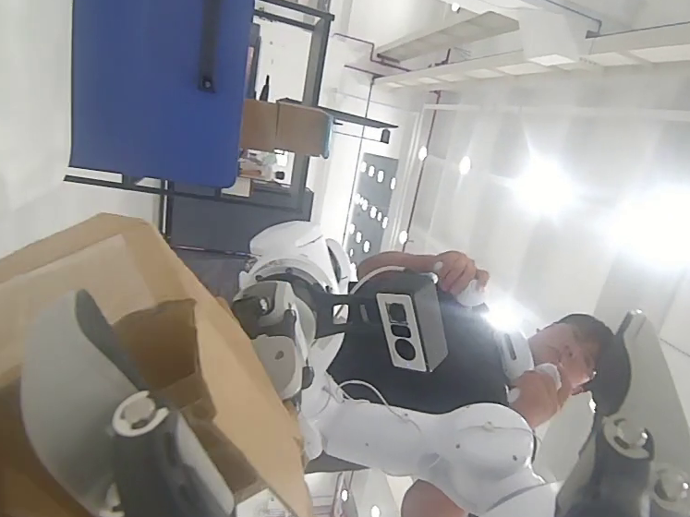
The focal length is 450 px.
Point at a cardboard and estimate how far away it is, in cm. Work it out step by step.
Location: (272, 126)
Endpoints: (283, 150), (288, 102)
Size in pixels = √((288 − 283)² + (150 − 102)²) = 48 px
Actual size ≈ 8.2 cm
Distance = focal length × actual size ÷ size in pixels = 450 × 8.2 ÷ 48 = 76.9 cm
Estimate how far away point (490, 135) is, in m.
6.90
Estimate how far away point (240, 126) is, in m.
0.66
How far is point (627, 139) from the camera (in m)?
5.31
